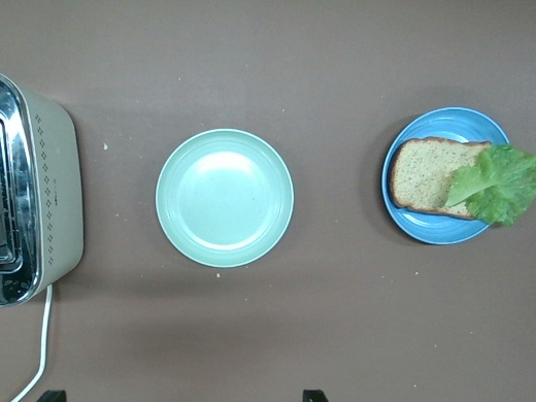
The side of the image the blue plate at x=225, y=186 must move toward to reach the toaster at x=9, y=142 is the left.
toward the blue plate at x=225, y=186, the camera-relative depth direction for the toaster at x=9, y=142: farther
